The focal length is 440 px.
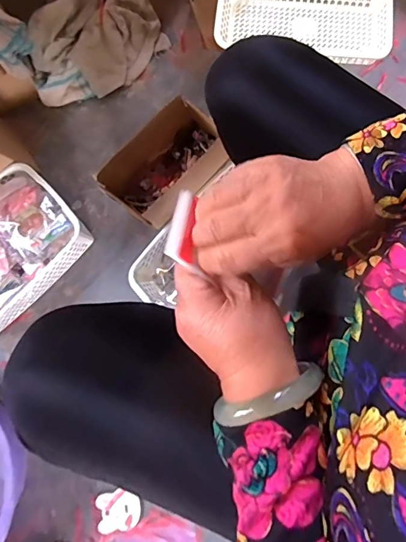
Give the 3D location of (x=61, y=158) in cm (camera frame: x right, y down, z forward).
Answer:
(-27.9, -23.8, 90.7)

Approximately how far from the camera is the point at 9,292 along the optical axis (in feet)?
2.584

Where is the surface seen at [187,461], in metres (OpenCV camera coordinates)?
(-0.007, 0.145, 0.402)

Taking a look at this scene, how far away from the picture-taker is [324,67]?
0.402 m

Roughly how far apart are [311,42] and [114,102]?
43.4 cm

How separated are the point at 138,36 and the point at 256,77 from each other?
556 millimetres

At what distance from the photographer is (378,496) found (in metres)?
0.218

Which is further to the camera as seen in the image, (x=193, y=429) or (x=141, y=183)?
(x=141, y=183)

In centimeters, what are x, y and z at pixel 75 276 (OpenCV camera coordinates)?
(-22.6, -0.5, 87.2)

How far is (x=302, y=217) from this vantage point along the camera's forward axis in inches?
10.51

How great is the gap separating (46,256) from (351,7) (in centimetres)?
65.1

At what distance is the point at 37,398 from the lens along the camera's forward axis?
422 mm

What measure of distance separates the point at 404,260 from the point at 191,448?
0.800 ft

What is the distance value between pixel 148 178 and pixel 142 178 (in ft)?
0.033

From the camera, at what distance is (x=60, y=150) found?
2.980 ft

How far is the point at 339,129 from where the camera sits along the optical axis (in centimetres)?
39.8

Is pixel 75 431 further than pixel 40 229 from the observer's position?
No

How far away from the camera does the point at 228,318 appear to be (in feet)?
0.960

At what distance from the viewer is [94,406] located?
41.8 centimetres

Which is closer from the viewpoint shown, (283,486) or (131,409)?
(283,486)

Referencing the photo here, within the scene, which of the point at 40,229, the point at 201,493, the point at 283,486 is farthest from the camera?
the point at 40,229

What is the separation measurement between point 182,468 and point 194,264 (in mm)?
184

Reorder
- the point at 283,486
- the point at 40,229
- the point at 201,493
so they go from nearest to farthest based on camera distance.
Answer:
the point at 283,486 → the point at 201,493 → the point at 40,229
